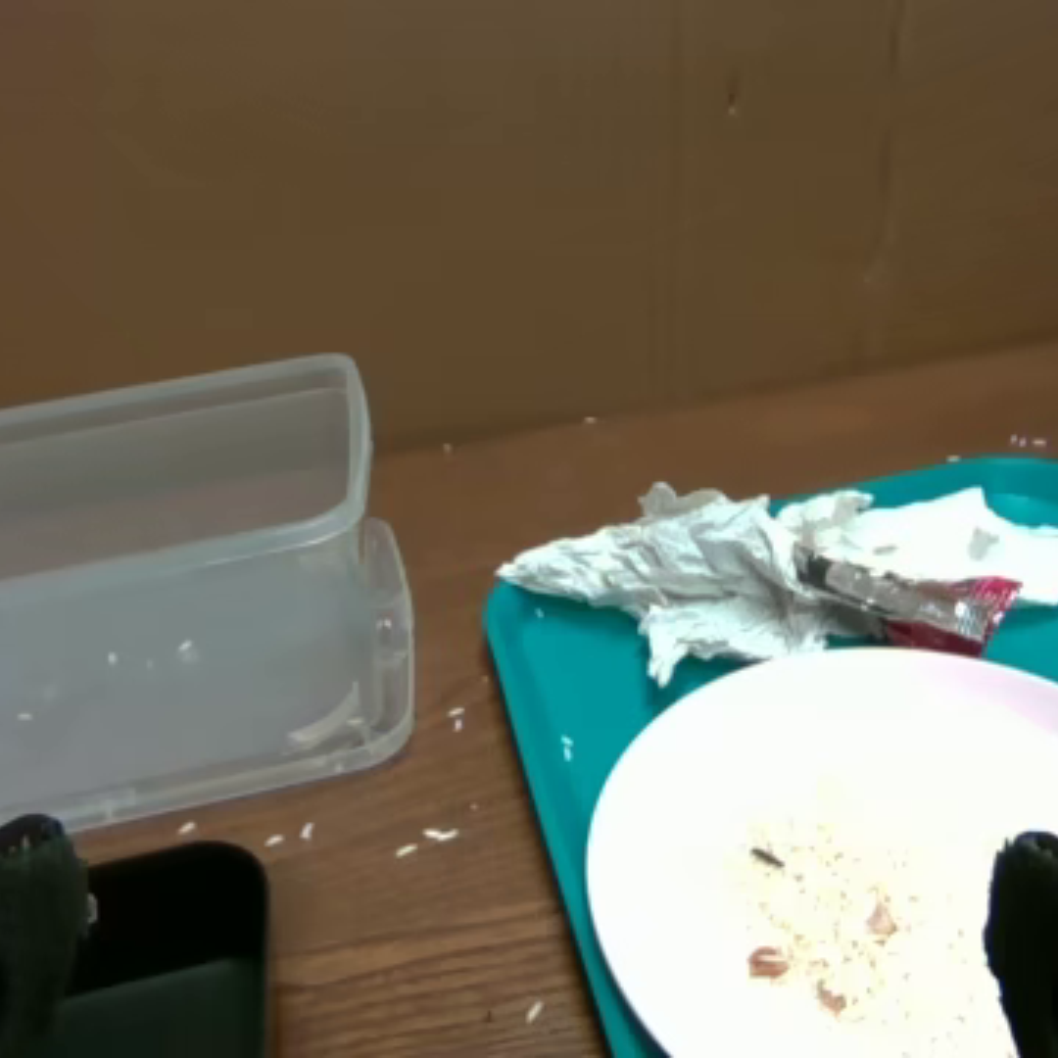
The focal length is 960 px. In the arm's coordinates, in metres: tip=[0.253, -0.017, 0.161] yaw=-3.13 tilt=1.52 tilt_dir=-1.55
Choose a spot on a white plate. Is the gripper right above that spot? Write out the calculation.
White plate: pixel (936, 733)
Going straight down, the gripper lands: below the picture
Error right in the picture ≈ 0.118 m
Error up in the picture ≈ 0.183 m
Picture right, in the arm's axes = (cos(yaw), sin(yaw)) = (cos(-3.13), sin(-3.13)) = (-1.000, -0.012)
Picture up, in the arm's axes = (-sin(yaw), cos(yaw)) = (0.012, -1.000)
Move = error right * picture right + error up * picture up = 0.118 * (-1.000, -0.012) + 0.183 * (0.012, -1.000) = (-0.116, -0.184) m
Goal = tip + move = (0.253, -0.017) + (-0.116, -0.184) = (0.137, -0.201) m
Length of the move = sqrt((-0.116)^2 + (-0.184)^2) = 0.218 m
Lined up (within 0.02 m)? 0.218 >= 0.02, so no
